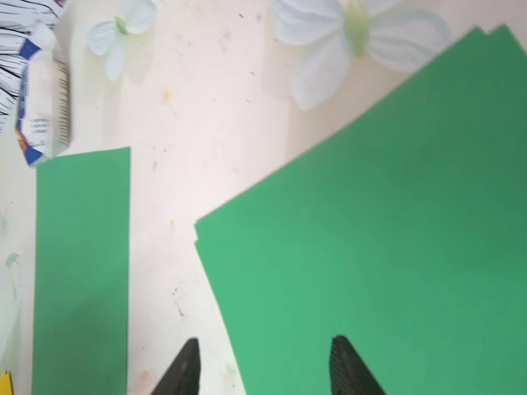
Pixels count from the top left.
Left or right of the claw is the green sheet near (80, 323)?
left

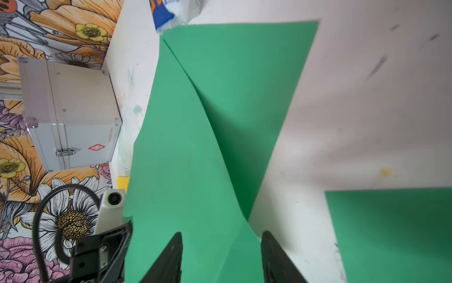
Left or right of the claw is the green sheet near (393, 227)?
right

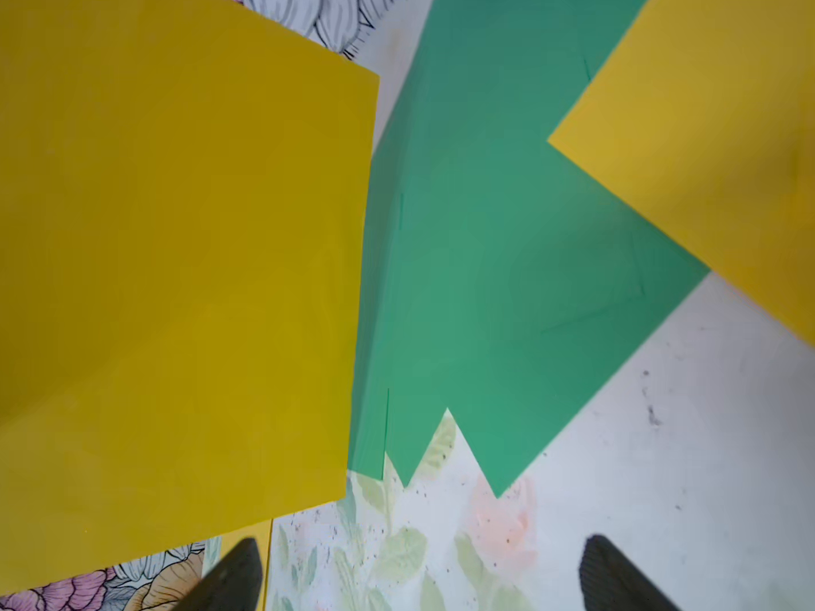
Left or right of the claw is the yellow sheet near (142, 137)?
left

